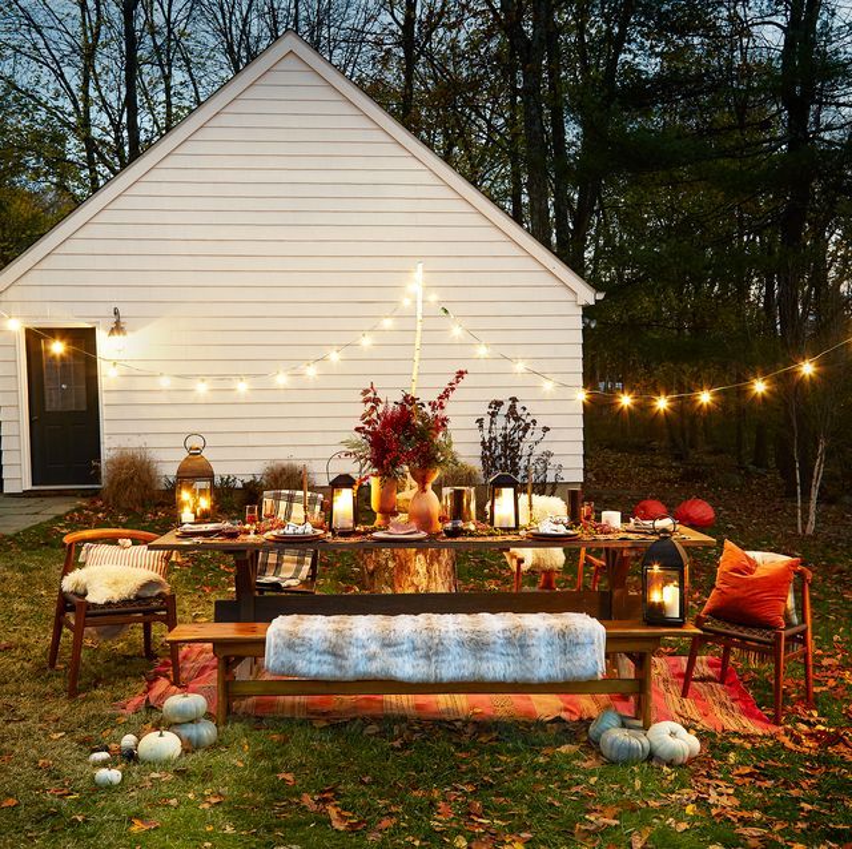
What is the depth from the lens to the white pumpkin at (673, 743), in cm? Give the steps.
Edges: (648, 743), (700, 743)
Real span parallel to the image plane ≈ 23.1 cm
Span in pixels = 700 - 648 = 52 px
Focal length ≈ 940 px
Distance from the camera = focal length * real span / span in pixels = 940 * 23.1 / 52 = 417.6 cm
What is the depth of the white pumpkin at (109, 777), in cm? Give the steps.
Edges: (93, 777), (122, 777)
Real span parallel to the image plane ≈ 12.0 cm
Span in pixels = 122 - 93 = 29 px
Distance from the camera = focal length * real span / span in pixels = 940 * 12.0 / 29 = 389.0 cm
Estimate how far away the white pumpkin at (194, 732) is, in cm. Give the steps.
Edges: (172, 731), (217, 731)
Real span parallel to the image plane ≈ 21.1 cm
Span in pixels = 217 - 172 = 45 px
Distance from the camera = focal length * real span / span in pixels = 940 * 21.1 / 45 = 440.8 cm
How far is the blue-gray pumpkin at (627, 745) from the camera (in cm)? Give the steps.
Edges: (598, 745), (649, 745)
Real span parallel to the image plane ≈ 22.9 cm
Span in pixels = 649 - 598 = 51 px
Distance from the camera = focal length * real span / span in pixels = 940 * 22.9 / 51 = 422.1 cm
